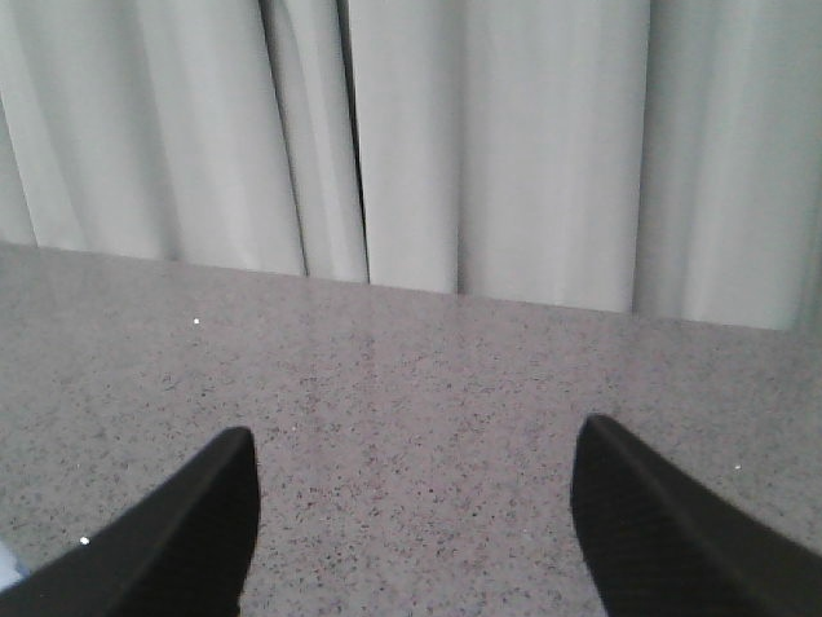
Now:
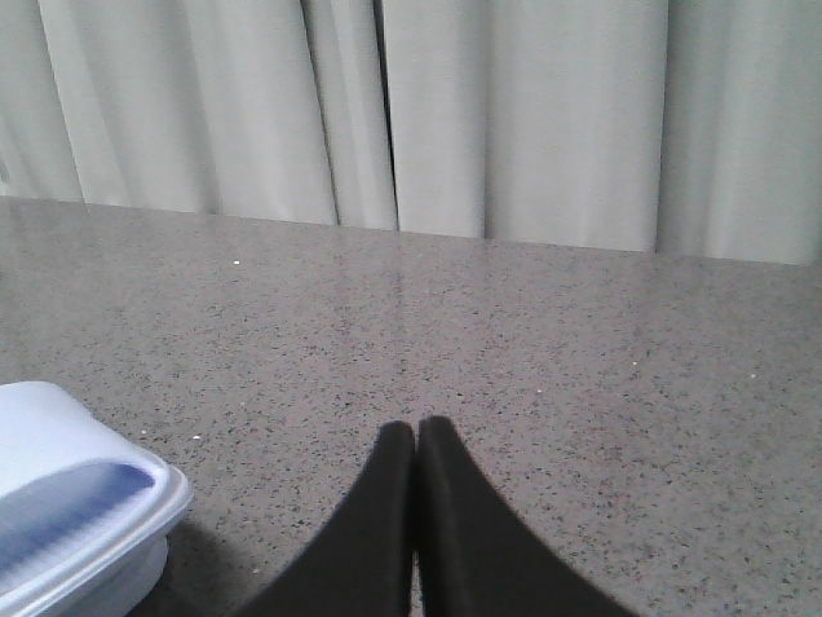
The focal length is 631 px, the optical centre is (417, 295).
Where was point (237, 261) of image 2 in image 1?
[196, 320]
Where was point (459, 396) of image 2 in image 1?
[431, 493]
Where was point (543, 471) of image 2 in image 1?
[521, 591]
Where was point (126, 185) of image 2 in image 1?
[81, 229]
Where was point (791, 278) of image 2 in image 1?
[771, 346]
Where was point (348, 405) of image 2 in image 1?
[310, 505]
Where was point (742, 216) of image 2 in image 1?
[721, 280]
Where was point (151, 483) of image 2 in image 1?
out of view
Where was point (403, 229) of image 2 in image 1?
[374, 282]
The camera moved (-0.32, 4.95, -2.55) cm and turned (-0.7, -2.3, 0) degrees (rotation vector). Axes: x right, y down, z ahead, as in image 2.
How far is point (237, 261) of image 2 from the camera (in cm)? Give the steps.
Match in image 1: (196, 320)
Lens distortion: small
With the camera's turn undone = (196, 320) rotated by (0.7, 2.3, 0) degrees = (224, 312)
Parallax in y = 312 - 261 = 51 px
Pixels from centre = 312 - 295 = 17 px
Depth = (focal length * move down - pixels from centre * move ahead) / parallax = (631 * 4.95 - 17 * (-2.55)) / 51 = (3123.45 - (-43.35)) / 51 = 3166.8 / 51 = 62.1 cm
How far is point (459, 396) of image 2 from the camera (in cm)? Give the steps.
Match in image 1: (431, 493)
Lens distortion: small
With the camera's turn undone = (431, 493) rotated by (0.7, 2.3, 0) degrees = (456, 485)
Parallax in y = 485 - 396 = 89 px
Pixels from centre = 485 - 295 = 190 px
Depth = (focal length * move down - pixels from centre * move ahead) / parallax = (631 * 4.95 - 190 * (-2.55)) / 89 = (3123.45 - (-484.5)) / 89 = 3607.95 / 89 = 40.5 cm
